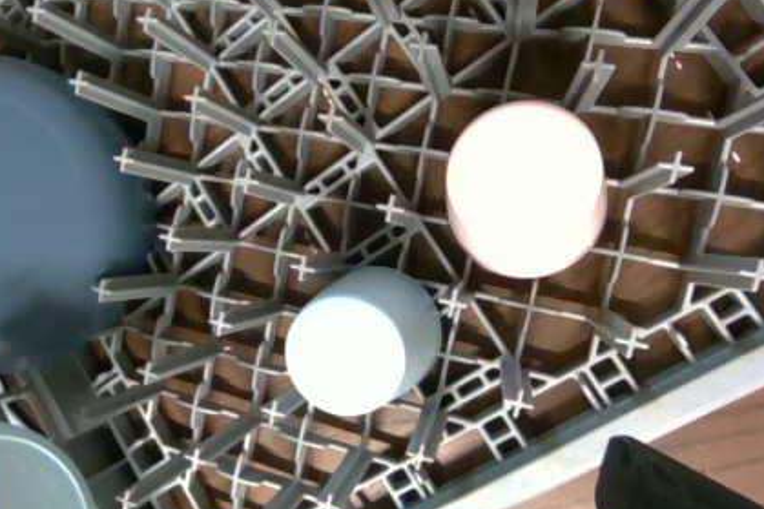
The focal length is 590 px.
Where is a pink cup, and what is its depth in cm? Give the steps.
Location: (527, 185)
Endpoints: (446, 198), (604, 181)
Span in the image = √((604 - 446)² + (198 - 181)²) = 159 px
True span ≈ 5.8 cm
Depth = focal length · true span / span in the image = 590 · 5.8 / 159 = 21.5 cm
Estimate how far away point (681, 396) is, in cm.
29.8
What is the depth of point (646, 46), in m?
0.309
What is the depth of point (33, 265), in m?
0.328
